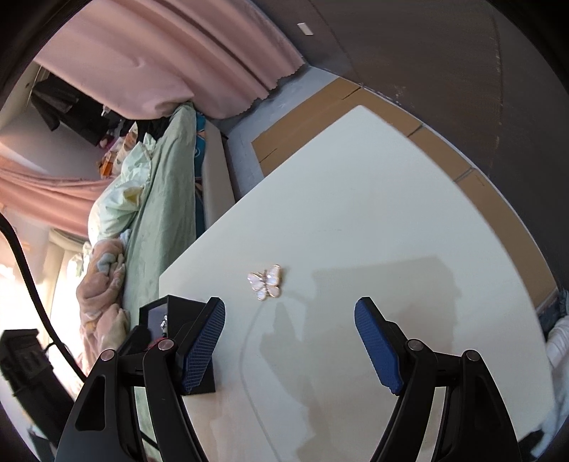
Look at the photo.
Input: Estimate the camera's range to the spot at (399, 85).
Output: Approximately 54.6 centimetres
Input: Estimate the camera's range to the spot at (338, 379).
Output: Approximately 14.1 centimetres
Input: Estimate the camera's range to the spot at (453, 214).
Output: Approximately 12.5 centimetres
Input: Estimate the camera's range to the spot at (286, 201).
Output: Approximately 23.1 centimetres
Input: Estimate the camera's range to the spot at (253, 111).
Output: Approximately 136.7 centimetres
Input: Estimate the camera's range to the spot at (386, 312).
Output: Approximately 13.9 centimetres
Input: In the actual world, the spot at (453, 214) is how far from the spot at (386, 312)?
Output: Approximately 8.8 centimetres
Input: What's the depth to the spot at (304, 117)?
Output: Approximately 99.3 centimetres
